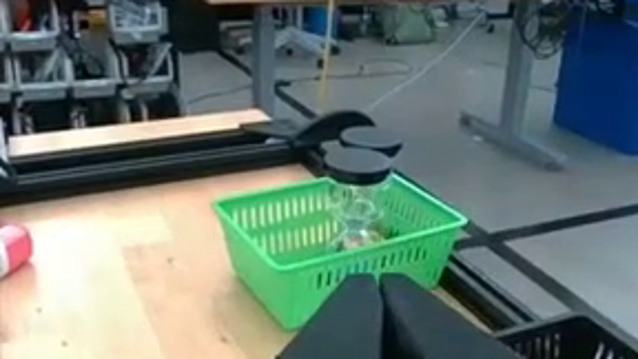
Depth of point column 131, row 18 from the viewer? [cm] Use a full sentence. In camera coordinates, point column 131, row 18 has a depth of 218.6 cm.
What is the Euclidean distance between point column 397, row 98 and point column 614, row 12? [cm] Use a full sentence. The segment joining point column 397, row 98 and point column 614, row 12 has a length of 117.1 cm.
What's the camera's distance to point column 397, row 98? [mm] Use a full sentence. In this image, the depth of point column 397, row 98 is roughly 3830 mm.
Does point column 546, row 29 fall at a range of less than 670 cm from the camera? Yes
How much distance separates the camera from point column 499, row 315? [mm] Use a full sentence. Seen from the camera, point column 499, row 315 lies at a depth of 478 mm.
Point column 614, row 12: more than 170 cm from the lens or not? Yes
